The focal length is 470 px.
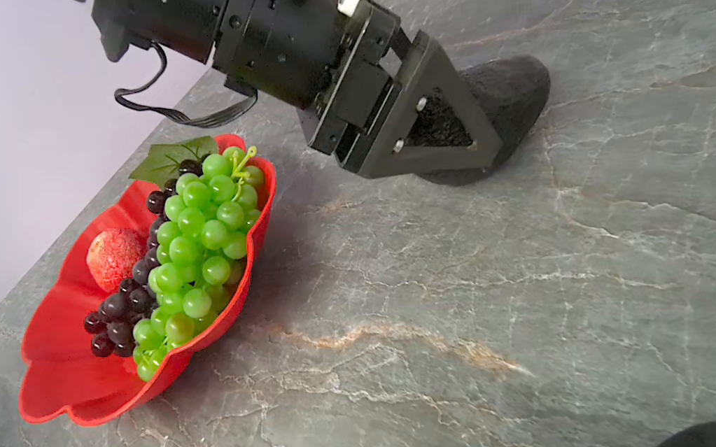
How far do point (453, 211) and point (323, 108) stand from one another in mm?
121

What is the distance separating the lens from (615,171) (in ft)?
0.906

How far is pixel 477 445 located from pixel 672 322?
0.093 meters

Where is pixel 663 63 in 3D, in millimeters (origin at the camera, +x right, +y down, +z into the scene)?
(171, -83, 310)

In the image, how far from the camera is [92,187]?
64.7cm

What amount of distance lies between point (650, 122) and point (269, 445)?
266mm

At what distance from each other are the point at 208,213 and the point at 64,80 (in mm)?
440

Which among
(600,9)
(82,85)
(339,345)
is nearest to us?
(339,345)

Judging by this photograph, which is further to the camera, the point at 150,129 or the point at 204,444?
the point at 150,129

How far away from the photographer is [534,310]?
243 millimetres

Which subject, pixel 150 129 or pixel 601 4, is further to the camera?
pixel 150 129

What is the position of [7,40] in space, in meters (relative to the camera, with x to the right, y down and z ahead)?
(-0.436, -0.212, 0.544)

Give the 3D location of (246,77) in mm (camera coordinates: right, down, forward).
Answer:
(-54, -63, 222)

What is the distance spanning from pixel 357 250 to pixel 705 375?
18.7 cm

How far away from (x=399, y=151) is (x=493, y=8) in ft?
0.851

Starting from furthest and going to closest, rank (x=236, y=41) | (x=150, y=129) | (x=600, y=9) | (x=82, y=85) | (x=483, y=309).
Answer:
(x=150, y=129)
(x=82, y=85)
(x=600, y=9)
(x=483, y=309)
(x=236, y=41)

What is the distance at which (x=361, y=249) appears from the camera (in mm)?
322

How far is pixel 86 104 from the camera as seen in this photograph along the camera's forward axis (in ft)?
2.022

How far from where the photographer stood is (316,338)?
0.290 metres

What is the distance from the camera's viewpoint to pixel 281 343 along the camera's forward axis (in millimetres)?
299

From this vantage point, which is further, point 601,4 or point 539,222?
point 601,4

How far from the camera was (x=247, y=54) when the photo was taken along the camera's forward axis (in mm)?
214

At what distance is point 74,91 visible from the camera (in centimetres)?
60.4
